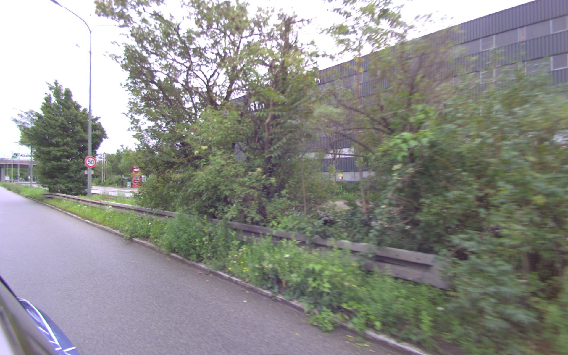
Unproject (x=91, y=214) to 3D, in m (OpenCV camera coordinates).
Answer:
(-6.69, 1.31, 10.49)

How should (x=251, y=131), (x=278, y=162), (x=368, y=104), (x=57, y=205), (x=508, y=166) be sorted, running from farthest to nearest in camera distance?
1. (x=57, y=205)
2. (x=251, y=131)
3. (x=278, y=162)
4. (x=368, y=104)
5. (x=508, y=166)

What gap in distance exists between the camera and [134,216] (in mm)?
7967

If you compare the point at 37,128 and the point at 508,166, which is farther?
the point at 37,128

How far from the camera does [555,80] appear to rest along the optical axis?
3102mm

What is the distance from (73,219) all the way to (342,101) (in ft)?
38.6

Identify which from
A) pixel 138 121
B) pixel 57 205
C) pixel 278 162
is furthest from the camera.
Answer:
pixel 57 205

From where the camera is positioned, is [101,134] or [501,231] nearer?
[501,231]

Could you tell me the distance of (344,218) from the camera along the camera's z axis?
17.9ft

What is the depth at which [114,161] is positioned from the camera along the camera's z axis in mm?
65566

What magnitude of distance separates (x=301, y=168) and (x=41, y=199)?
2220cm

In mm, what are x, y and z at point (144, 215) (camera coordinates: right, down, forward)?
(-3241, 917, 7066)

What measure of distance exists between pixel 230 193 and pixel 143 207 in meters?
4.53

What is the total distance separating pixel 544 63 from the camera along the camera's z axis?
3010mm

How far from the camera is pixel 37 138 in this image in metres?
18.9

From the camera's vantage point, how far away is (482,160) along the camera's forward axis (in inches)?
110

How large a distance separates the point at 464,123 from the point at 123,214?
9250mm

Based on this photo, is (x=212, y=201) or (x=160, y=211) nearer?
(x=212, y=201)

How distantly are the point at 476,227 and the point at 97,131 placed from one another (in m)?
23.8

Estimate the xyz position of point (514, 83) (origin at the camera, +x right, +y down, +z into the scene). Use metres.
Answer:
(2.52, -0.97, 3.17)

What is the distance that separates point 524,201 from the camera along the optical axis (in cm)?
252

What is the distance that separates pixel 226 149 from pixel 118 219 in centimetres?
495

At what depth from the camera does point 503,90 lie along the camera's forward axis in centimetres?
317
